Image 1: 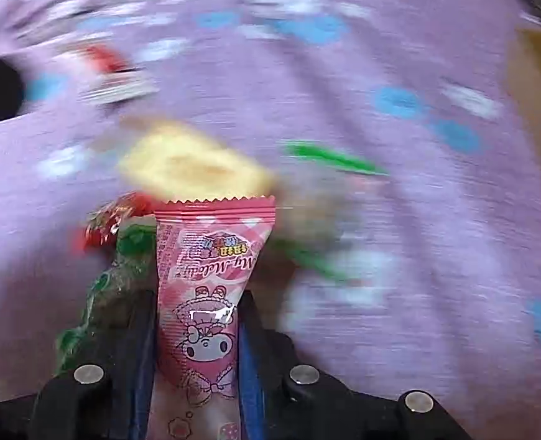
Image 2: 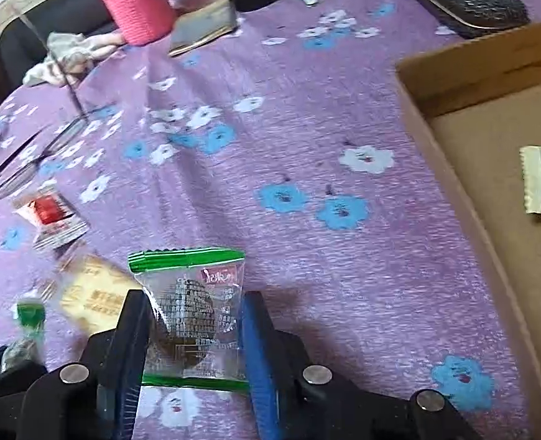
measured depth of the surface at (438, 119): 20 centimetres.
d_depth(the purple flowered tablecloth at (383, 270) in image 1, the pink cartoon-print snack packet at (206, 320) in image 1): 3 centimetres.
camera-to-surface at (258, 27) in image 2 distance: 36 centimetres.
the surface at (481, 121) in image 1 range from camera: 17 centimetres.
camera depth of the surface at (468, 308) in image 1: 12 centimetres.
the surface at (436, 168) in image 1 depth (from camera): 15 centimetres.
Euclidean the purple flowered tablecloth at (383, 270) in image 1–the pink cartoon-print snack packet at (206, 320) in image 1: 7 centimetres.
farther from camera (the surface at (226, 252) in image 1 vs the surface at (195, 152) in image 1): The surface at (195, 152) in image 1.
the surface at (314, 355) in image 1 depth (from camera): 12 centimetres.
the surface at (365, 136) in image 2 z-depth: 20 centimetres.
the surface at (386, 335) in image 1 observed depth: 12 centimetres.
